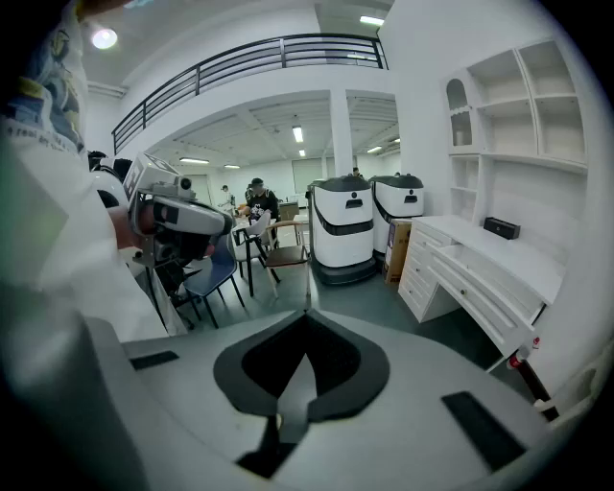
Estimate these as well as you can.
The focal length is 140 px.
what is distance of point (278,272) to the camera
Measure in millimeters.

1879

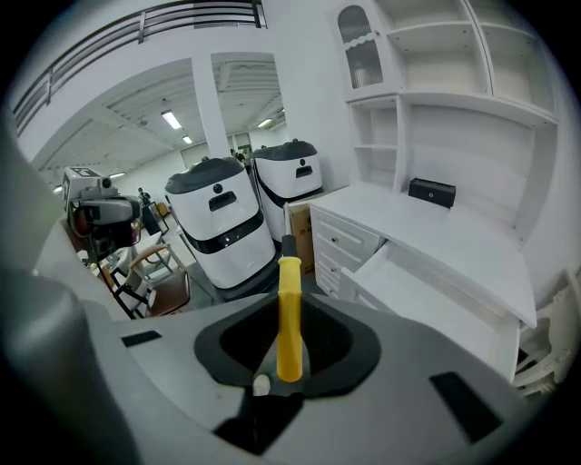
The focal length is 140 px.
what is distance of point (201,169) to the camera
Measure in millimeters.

600

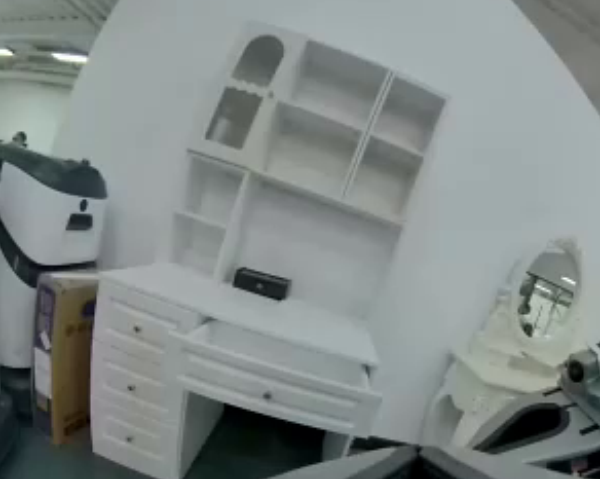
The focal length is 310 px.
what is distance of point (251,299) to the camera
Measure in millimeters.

1326

